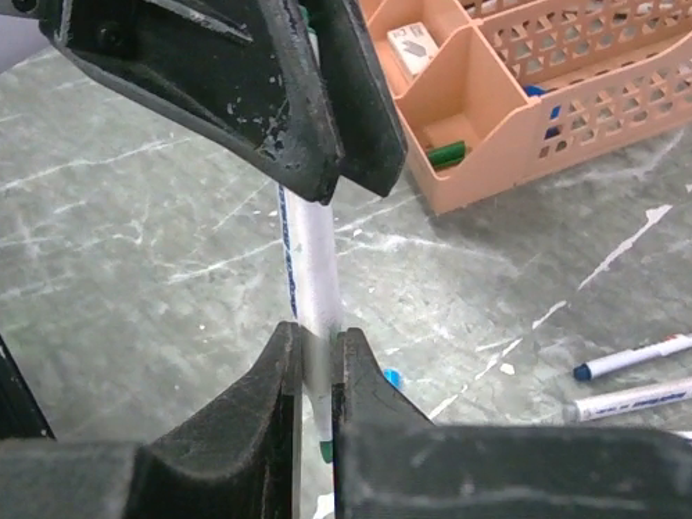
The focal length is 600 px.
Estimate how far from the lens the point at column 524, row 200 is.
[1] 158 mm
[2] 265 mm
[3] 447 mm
[3] 447 mm
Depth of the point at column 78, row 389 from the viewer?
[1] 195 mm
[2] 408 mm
[2] 408 mm
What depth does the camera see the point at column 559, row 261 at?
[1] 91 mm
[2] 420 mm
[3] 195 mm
[2] 420 mm
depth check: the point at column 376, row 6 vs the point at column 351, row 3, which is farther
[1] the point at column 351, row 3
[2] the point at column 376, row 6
[2] the point at column 376, row 6
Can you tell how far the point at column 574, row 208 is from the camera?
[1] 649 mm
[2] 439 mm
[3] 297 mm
[2] 439 mm
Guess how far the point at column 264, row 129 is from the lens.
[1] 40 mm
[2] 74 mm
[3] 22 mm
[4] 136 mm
[4] 136 mm
